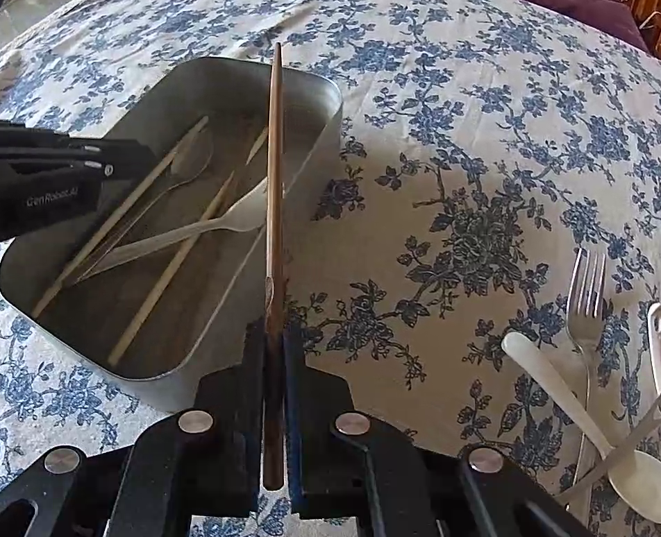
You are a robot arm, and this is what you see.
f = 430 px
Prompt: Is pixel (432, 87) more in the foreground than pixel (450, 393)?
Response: No

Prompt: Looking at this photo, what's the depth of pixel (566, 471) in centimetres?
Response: 18.1 cm

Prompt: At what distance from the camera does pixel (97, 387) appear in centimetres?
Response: 19.5 cm

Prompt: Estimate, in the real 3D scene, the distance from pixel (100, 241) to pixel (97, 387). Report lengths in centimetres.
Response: 8.9 cm

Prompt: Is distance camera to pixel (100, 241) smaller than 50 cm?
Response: Yes

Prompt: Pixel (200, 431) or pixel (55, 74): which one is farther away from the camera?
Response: Pixel (55, 74)

